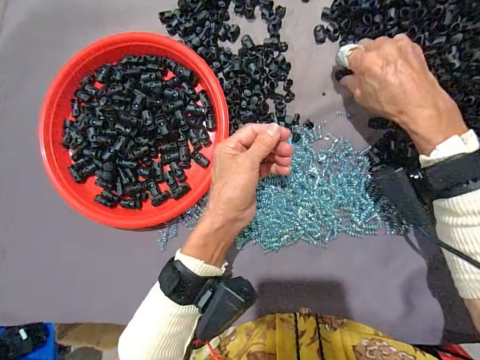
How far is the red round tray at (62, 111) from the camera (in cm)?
35.1
